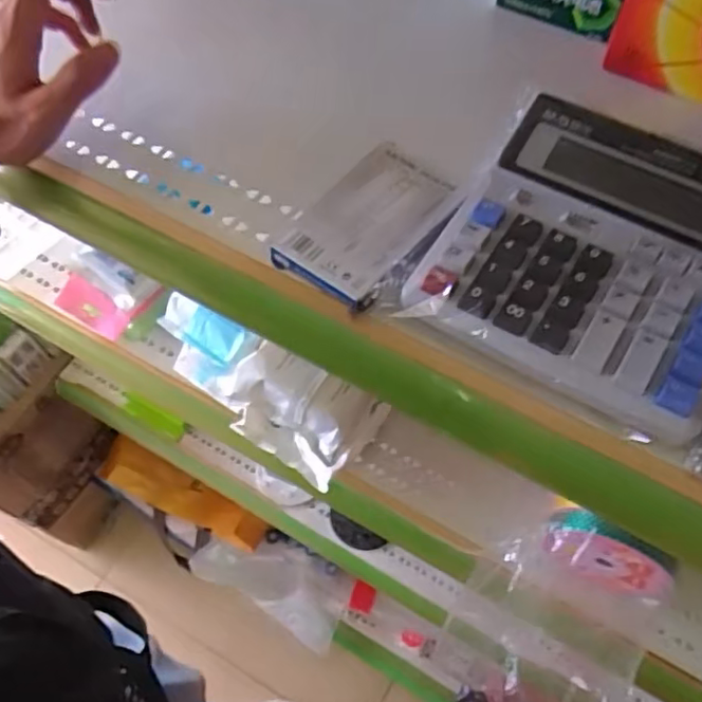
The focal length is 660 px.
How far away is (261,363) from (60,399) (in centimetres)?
69.7

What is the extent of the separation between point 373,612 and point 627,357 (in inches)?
36.86

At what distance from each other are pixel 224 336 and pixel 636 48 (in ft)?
1.27

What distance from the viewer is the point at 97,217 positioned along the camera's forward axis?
434mm

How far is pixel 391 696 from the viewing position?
1234 millimetres

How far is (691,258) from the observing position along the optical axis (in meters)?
0.35

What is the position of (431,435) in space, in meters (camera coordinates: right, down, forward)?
(0.078, 0.086, 0.640)

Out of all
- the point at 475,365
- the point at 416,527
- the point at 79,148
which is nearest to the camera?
the point at 475,365

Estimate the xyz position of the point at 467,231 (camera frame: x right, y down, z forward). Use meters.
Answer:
(0.062, -0.062, 0.364)

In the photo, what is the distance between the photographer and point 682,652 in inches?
20.82

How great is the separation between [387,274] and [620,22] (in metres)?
0.24

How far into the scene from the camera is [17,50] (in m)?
0.40

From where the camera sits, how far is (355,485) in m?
0.63

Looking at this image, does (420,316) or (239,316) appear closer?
(420,316)

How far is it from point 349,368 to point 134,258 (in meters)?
0.16

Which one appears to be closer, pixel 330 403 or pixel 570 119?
pixel 570 119

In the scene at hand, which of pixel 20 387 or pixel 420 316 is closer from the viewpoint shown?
pixel 420 316

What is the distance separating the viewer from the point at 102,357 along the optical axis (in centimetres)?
74.8

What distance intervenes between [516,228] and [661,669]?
1.286 feet

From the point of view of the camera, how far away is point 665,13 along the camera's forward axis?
1.392 ft

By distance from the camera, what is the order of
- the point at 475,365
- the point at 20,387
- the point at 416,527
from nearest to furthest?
the point at 475,365
the point at 416,527
the point at 20,387

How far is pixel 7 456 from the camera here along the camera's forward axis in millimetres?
1059

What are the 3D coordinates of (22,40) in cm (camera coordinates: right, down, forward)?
(-19.3, -17.9, 40.5)
